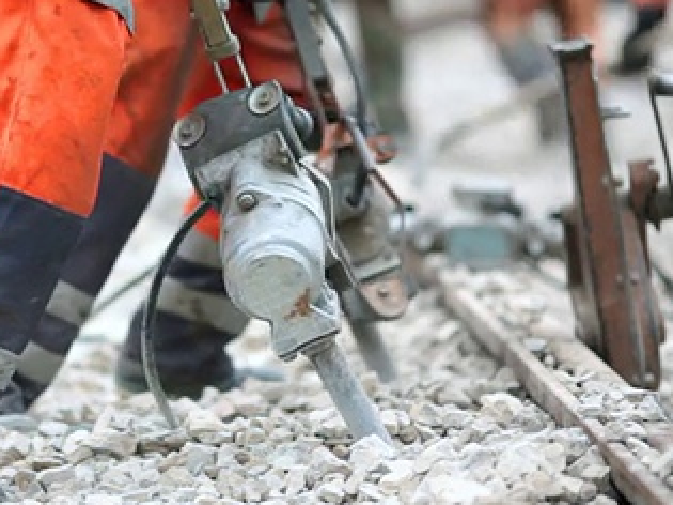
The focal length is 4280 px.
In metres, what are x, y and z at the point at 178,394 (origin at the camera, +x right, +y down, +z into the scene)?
(-0.36, 0.33, 9.80)

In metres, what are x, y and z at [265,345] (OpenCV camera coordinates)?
(-0.19, 0.26, 11.78)

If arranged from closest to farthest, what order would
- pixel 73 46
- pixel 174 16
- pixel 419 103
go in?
pixel 73 46 < pixel 174 16 < pixel 419 103

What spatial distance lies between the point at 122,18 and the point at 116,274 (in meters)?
5.81

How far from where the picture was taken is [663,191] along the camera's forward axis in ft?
30.0

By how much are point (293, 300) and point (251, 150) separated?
38 centimetres

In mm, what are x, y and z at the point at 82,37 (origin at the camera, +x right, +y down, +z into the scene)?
(-427, -361, 7186)

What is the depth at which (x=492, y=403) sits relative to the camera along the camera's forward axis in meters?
8.16

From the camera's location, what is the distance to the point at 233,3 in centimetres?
903

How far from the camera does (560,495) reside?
22.6ft

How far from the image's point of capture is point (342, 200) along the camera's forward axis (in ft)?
30.0

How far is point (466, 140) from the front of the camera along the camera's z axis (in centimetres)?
2024

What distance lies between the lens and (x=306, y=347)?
7.55 meters

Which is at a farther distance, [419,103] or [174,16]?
[419,103]

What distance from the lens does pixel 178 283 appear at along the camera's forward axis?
9.65 meters

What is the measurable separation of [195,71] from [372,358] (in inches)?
36.2

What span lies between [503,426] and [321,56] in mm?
1221

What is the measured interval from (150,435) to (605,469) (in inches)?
60.4

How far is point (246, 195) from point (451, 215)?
459cm

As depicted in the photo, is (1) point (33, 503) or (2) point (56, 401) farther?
(2) point (56, 401)

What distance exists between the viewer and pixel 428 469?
23.7 feet

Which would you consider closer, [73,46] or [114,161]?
[73,46]

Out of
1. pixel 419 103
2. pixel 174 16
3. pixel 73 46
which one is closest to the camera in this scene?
pixel 73 46
